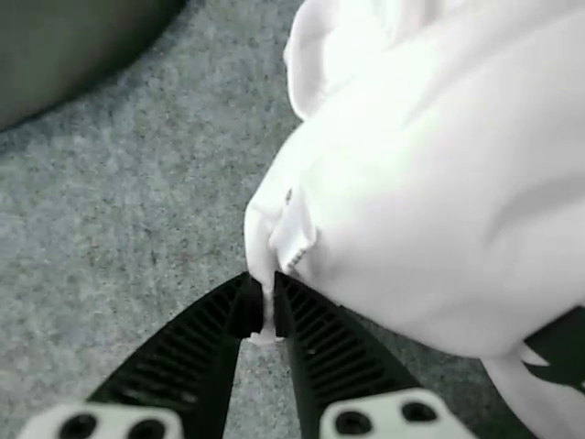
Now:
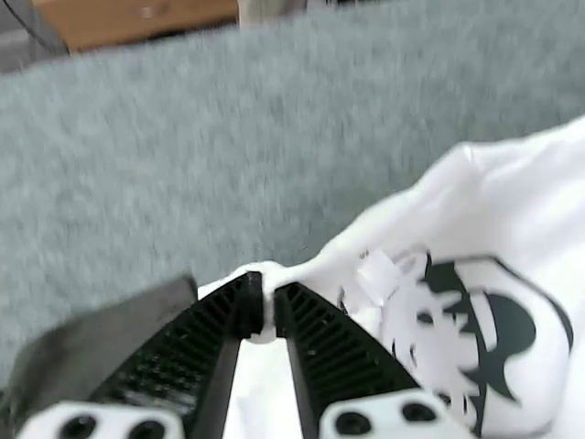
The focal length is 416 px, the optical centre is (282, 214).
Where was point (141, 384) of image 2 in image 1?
on the gripper
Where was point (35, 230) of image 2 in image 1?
out of view
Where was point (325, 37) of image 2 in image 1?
out of view
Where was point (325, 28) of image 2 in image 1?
out of view
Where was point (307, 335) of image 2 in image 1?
on the gripper
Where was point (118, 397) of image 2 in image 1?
on the gripper
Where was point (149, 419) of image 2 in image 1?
on the gripper
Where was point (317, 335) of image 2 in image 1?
on the gripper
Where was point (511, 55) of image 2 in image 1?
out of view
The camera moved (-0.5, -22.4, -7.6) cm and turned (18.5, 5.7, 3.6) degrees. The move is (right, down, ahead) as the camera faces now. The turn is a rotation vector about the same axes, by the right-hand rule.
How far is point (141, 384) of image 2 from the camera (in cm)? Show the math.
Match in image 1: it moves with the camera, so can't triangulate
Estimated depth ≈ 8.4 cm
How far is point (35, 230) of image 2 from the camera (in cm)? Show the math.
Match in image 1: out of view, so can't triangulate
Estimated depth ≈ 27.9 cm
